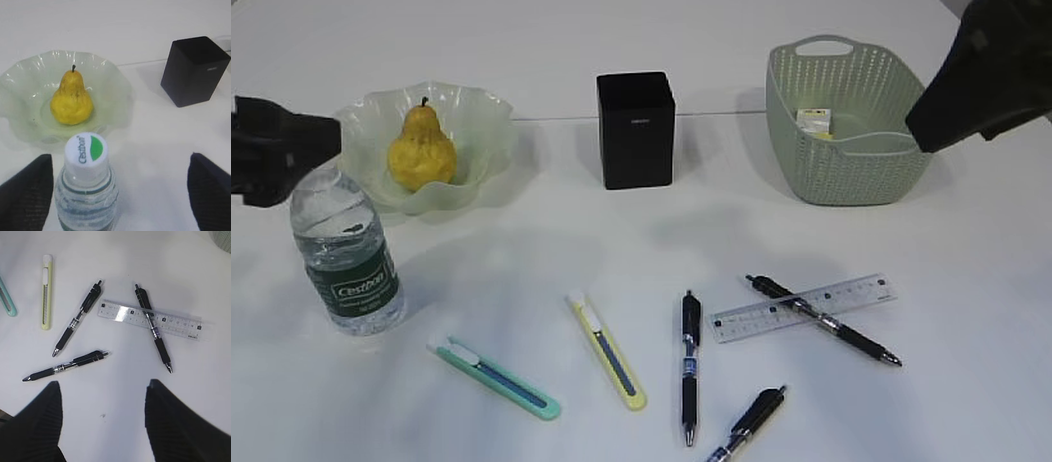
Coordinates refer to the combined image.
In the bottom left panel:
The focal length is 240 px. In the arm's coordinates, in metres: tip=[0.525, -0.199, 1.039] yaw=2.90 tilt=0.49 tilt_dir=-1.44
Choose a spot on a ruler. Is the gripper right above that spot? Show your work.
Ruler: pixel (149, 319)
Going straight down, the gripper lands at: (130, 357)
Offset right in the picture ≈ 0.030 m
Offset up in the picture ≈ 0.059 m
Picture right, in the arm's axes = (cos(yaw), sin(yaw)) = (cos(2.90), sin(2.90)) = (-0.971, 0.239)
Picture up, in the arm's axes = (-sin(yaw), cos(yaw)) = (-0.239, -0.971)
Move = offset right * picture right + offset up * picture up = 0.030 * (-0.971, 0.239) + 0.059 * (-0.239, -0.971) = (-0.043, -0.050) m
Goal = tip + move = (0.525, -0.199) + (-0.043, -0.050) = (0.482, -0.249) m
Distance to move = sqrt((-0.043)^2 + (-0.050)^2) = 0.066 m
Lined up (within 0.02 m)? 0.066 >= 0.02, so no
